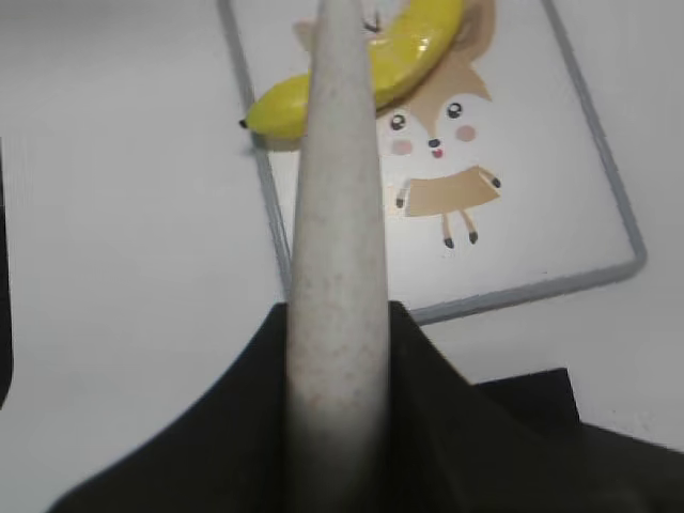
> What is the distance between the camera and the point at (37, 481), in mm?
295 millimetres from the camera.
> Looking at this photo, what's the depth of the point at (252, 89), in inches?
I'd estimate 13.4 inches.
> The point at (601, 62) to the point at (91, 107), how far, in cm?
Roughly 33.4 centimetres.
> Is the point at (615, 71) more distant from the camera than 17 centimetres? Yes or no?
Yes.
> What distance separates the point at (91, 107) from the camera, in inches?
That's 13.4 inches.
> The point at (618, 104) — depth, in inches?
13.5 inches, roughly.
